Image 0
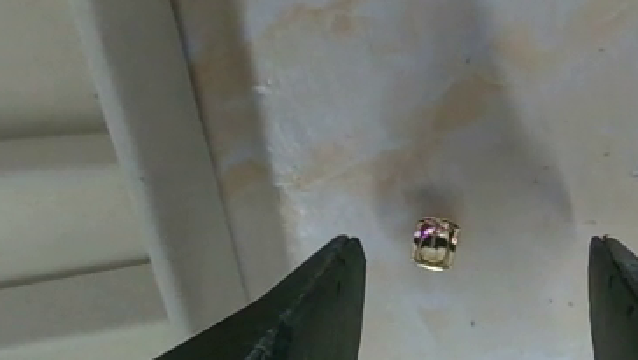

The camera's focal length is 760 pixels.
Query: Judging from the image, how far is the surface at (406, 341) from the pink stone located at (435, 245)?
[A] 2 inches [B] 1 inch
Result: B
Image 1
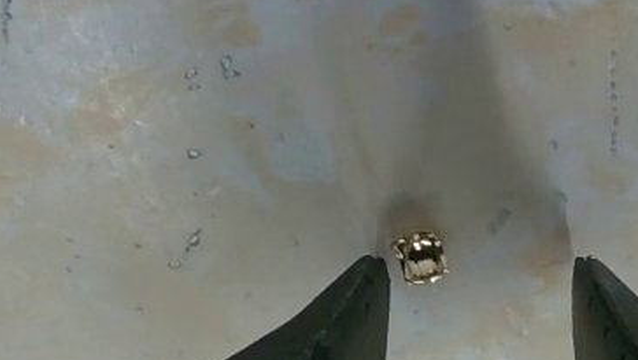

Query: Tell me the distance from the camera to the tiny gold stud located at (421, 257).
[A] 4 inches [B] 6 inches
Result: B
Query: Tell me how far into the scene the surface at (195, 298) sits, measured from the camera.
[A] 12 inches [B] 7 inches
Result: B
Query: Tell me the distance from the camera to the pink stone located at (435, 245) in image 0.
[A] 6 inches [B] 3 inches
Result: A
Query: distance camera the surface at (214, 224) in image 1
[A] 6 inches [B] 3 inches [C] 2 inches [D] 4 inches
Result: A
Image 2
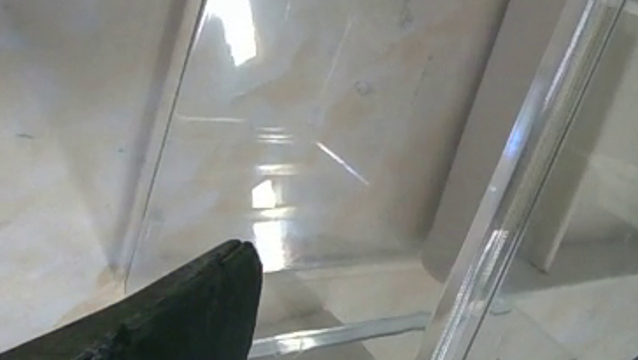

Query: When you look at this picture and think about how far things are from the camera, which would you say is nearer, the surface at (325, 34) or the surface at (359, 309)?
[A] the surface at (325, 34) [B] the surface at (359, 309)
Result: A
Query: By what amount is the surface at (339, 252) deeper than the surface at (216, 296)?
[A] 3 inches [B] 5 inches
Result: B
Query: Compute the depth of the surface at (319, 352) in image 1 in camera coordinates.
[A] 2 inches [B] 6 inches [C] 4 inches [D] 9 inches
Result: C
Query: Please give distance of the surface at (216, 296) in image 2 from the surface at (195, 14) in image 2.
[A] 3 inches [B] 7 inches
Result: A
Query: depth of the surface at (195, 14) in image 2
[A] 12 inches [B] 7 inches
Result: B
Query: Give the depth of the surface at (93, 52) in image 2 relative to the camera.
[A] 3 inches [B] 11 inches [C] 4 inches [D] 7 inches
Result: D
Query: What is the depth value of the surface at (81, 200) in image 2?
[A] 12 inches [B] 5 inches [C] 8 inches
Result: C
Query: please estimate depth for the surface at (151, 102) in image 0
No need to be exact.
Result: 6 inches
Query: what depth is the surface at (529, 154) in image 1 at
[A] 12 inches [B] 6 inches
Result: B
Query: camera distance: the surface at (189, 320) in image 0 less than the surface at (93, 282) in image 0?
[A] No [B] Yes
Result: B
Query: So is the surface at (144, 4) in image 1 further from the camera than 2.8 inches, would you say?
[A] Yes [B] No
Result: A
